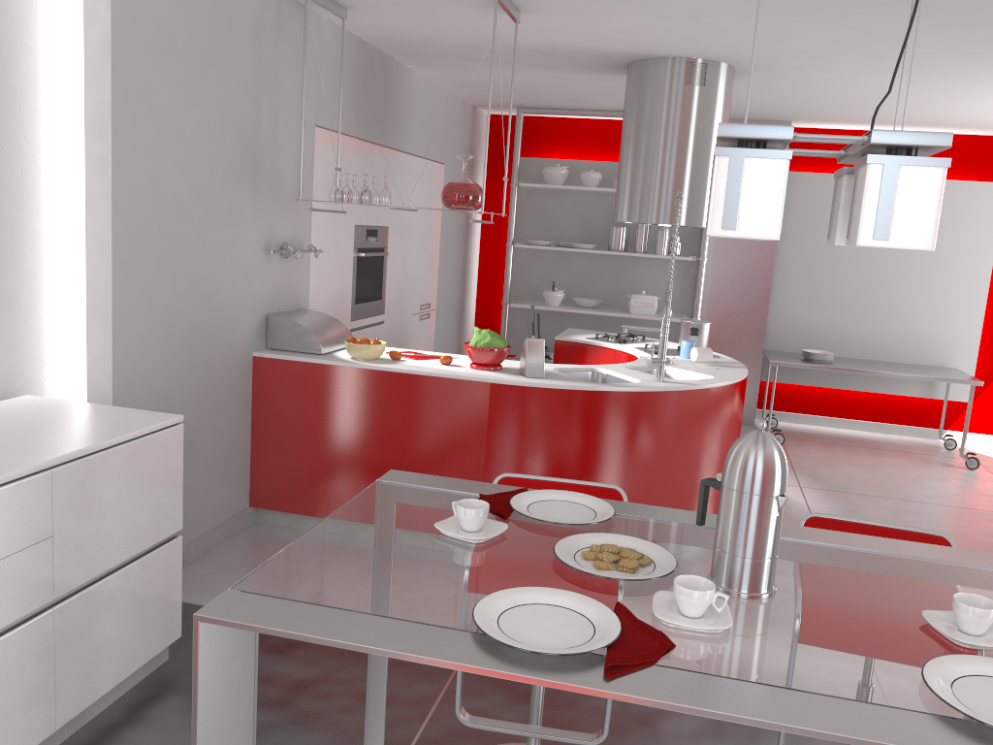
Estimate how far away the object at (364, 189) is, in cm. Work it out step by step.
Opposite edges: (364, 174), (364, 204)
Physical size ≈ 14.8 cm
Apparent size = 204 - 174 = 30 px
Focal length ≈ 860 px
Distance from the camera = focal length * physical size / apparent size = 860 * 14.8 / 30 = 424.3 cm
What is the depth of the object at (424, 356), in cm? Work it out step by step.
Opposite edges: (401, 355), (443, 356)
Physical size ≈ 21.6 cm
Apparent size = sqrt((443 - 401)^2 + (356 - 355)^2) = 42 px
Distance from the camera = focal length * physical size / apparent size = 860 * 21.6 / 42 = 442.3 cm
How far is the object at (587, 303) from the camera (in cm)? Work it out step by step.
Opposite edges: (572, 299), (602, 301)
Physical size ≈ 25.7 cm
Apparent size = sqrt((602 - 572)^2 + (301 - 299)^2) = 30 px
Distance from the camera = focal length * physical size / apparent size = 860 * 25.7 / 30 = 736.7 cm
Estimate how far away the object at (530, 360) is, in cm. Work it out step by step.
Opposite edges: (532, 337), (532, 378)
Physical size ≈ 19.2 cm
Apparent size = 378 - 337 = 41 px
Distance from the camera = focal length * physical size / apparent size = 860 * 19.2 / 41 = 402.7 cm
